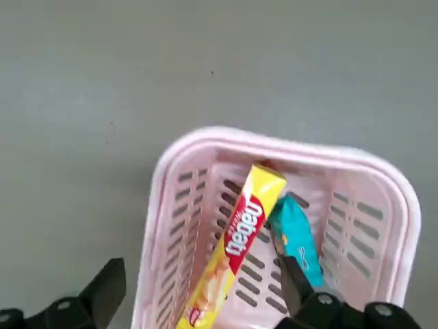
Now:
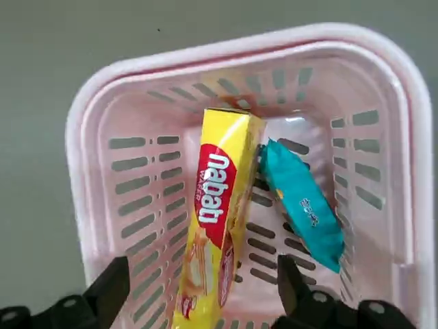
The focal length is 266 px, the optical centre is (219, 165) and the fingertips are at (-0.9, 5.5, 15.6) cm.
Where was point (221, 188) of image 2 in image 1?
[250, 229]
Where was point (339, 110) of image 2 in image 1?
[347, 190]
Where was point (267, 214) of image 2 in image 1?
[263, 249]
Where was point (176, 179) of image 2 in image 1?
[199, 205]
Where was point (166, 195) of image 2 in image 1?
[192, 218]
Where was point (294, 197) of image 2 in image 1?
[295, 244]
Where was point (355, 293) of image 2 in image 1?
out of view
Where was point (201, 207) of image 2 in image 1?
[230, 240]
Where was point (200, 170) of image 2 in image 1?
[237, 212]
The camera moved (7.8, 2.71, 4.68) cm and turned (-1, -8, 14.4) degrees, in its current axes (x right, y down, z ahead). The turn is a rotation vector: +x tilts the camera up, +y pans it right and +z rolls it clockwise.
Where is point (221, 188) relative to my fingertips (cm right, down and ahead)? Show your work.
Match in image 1: (250, 229)
Lens distortion: small
Corrected for the turn = (250, 229) rotated by (1, 8, -14.4) degrees = (303, 211)
Shift in x = 303 - 221 = 82 px
Pixels from centre = 303 - 219 = 84 px
Depth = (focal length · move right - pixels from centre · move ahead) / shift = (266 · 7.8 - 84 · 4.68) / 82 = (2074.8 - 393.12) / 82 = 1681.68 / 82 = 20.5 cm
Right of the camera = (x - centre x) · depth / focal length = (221 - 219) · 20.5 / 266 = 0.2 cm
Down from the camera = (y - centre y) · depth / focal length = (188 - 165) · 20.5 / 266 = 1.8 cm
Offset = (right, down, depth) - fingertips = (0.2, 1.8, 20.5) - (-0.9, 5.5, 15.6) = (1.1, -3.7, 4.9) cm
Would closing now pinch that exact spot? no
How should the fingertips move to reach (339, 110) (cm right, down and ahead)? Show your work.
Match in image 1: (347, 190)
Lens distortion: small
Corrected for the turn = (347, 190) rotated by (1, 8, -14.4) degrees = (398, 147)
Shift in x = 398 - 339 = 59 px
Pixels from centre = 398 - 219 = 179 px
Depth = (focal length · move right - pixels from centre · move ahead) / shift = (266 · 7.8 - 179 · 4.68) / 59 = (2074.8 - 837.72) / 59 = 1237.08 / 59 = 21.0 cm
Right of the camera = (x - centre x) · depth / focal length = (339 - 219) · 21.0 / 266 = 9.5 cm
Down from the camera = (y - centre y) · depth / focal length = (110 - 165) · 21.0 / 266 = -4.3 cm
Offset = (right, down, depth) - fingertips = (9.5, -4.3, 21.0) - (-0.9, 5.5, 15.6) = (10.4, -9.8, 5.4) cm
Would closing now pinch that exact spot? no
